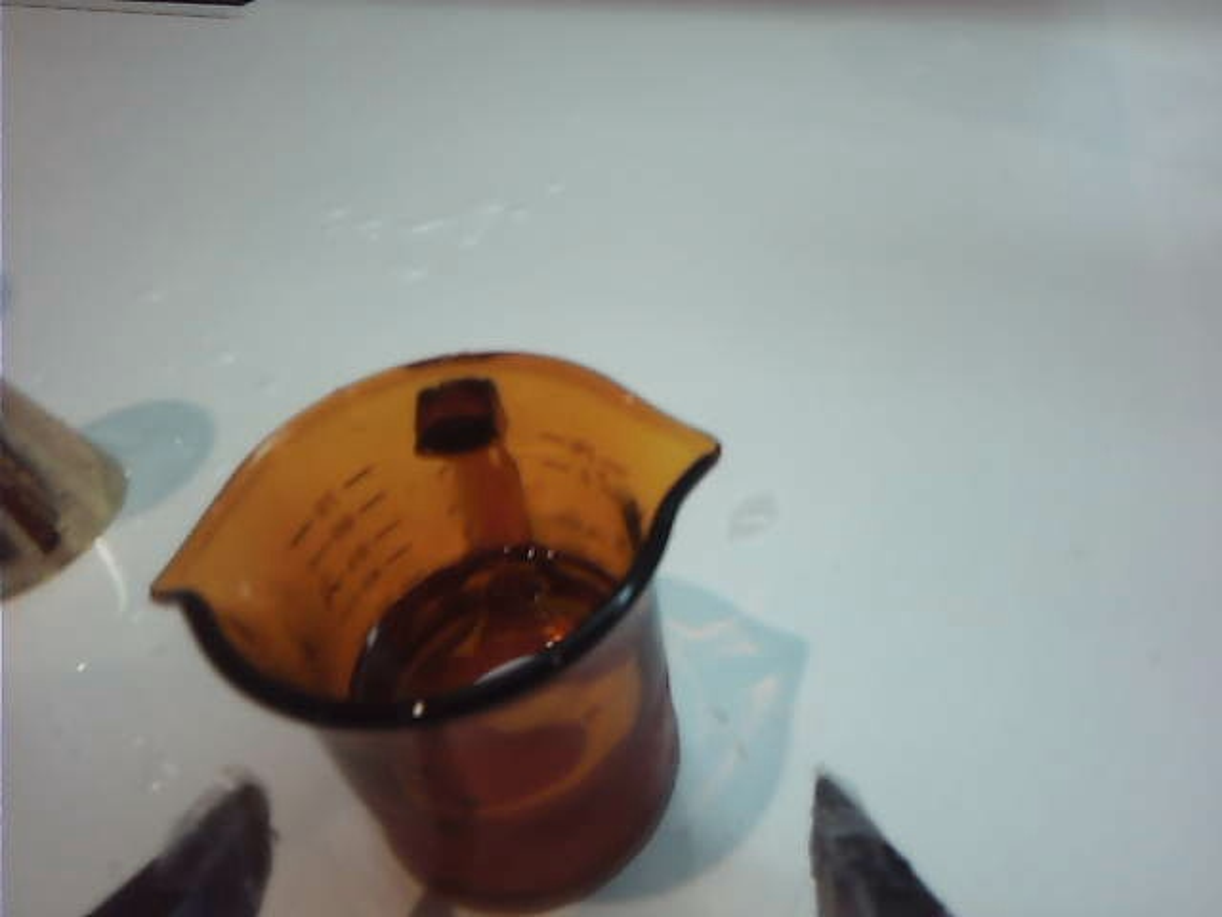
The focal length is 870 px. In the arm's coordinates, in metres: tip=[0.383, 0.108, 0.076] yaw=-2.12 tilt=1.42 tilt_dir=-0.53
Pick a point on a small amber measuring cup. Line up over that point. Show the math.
Small amber measuring cup: pixel (516, 782)
Where the gripper would land: (540, 793)
Offset right in the picture: about -0.006 m
Offset up in the picture: about 0.008 m
Picture right, in the arm's axes = (cos(yaw), sin(yaw)) = (cos(-2.12), sin(-2.12)) = (-0.522, -0.853)
Picture up, in the arm's axes = (-sin(yaw), cos(yaw)) = (0.853, -0.522)
Move = offset right * picture right + offset up * picture up = -0.006 * (-0.522, -0.853) + 0.008 * (0.853, -0.522) = (0.010, 0.001) m
Goal = tip + move = (0.383, 0.108) + (0.010, 0.001) = (0.393, 0.109) m
Distance to move = sqrt(0.010^2 + 0.001^2) = 0.010 m
Lined up already (within 0.02 m)? 0.010 < 0.02, so yes
